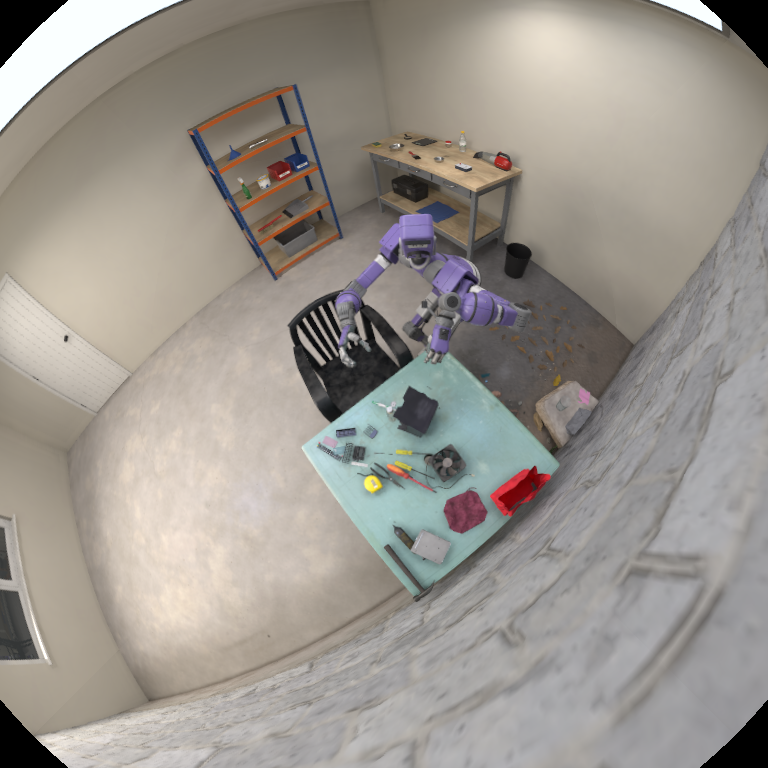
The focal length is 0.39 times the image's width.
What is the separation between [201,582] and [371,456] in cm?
193.6

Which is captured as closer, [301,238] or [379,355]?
[379,355]

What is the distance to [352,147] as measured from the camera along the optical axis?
8.605ft

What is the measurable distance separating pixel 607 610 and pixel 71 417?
15.682ft

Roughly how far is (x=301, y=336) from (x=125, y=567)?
2.990 meters

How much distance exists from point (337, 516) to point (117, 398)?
3130 mm

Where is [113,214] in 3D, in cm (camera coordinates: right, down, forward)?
(-237.4, -148.8, 154.9)

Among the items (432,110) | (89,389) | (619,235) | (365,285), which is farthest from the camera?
(89,389)

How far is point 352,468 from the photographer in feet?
4.182

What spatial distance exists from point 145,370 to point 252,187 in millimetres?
2352

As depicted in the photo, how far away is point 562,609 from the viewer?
0.347m

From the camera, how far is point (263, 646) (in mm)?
1464

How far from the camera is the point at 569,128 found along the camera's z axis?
4.188 ft

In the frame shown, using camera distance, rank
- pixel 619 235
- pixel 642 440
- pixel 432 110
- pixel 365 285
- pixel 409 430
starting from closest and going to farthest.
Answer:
pixel 642 440
pixel 409 430
pixel 365 285
pixel 619 235
pixel 432 110

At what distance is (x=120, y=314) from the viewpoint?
2.223 metres

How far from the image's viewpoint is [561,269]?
233.4 cm

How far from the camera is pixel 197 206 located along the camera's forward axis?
2.110 meters

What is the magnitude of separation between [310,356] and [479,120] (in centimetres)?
248.9

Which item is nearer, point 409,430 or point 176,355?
point 409,430

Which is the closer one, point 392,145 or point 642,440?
point 642,440

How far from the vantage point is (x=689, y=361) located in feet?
2.045

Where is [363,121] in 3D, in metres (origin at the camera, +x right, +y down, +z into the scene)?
(-0.227, -2.901, 2.410)

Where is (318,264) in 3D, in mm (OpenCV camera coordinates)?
(-687, -1253, 2920)
